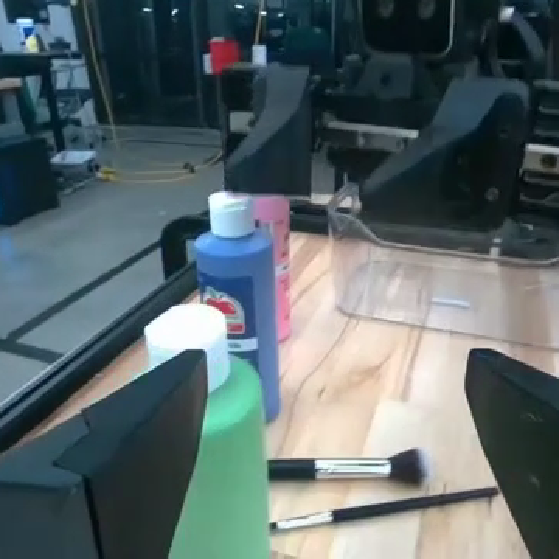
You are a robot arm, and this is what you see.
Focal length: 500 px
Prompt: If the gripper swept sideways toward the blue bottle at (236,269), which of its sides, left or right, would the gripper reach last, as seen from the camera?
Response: left

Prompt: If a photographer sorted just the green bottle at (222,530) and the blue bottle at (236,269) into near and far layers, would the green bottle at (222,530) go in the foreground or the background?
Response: the foreground

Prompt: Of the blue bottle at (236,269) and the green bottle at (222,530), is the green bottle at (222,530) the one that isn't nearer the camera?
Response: no

